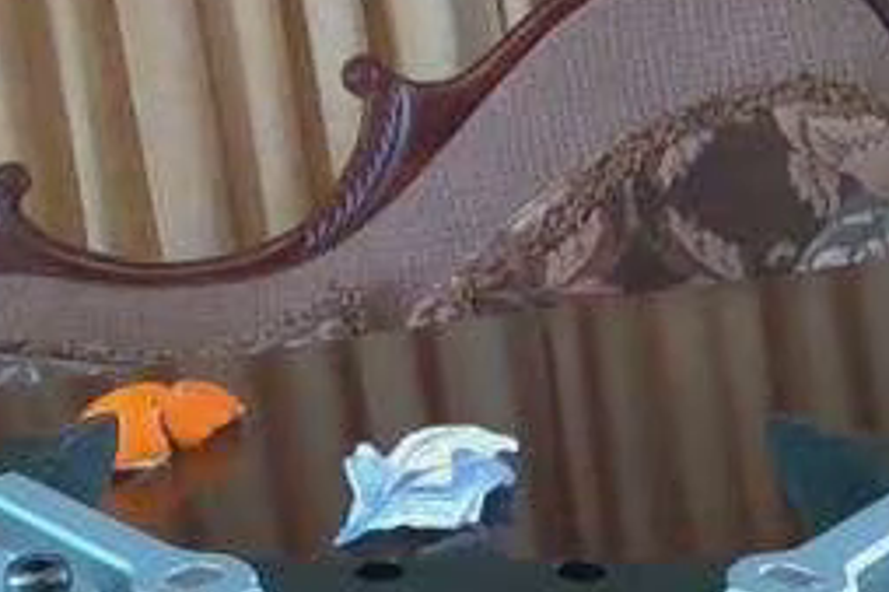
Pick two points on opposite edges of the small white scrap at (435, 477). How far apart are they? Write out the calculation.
Real size ≈ 6.2 cm
Edges: (355, 490), (514, 466)
Apparent size = √((514 - 355)² + (490 - 466)²) = 161 px
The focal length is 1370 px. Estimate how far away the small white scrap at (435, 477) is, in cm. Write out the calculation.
Distance from the camera = focal length · real size / apparent size = 1370 · 6.2 / 161 = 52.8 cm
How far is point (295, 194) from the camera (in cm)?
258.2
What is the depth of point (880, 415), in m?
0.563
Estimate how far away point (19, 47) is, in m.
2.574
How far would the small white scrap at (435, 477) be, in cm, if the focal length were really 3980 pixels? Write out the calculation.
Distance from the camera = focal length · real size / apparent size = 3980 · 6.2 / 161 = 153.3 cm
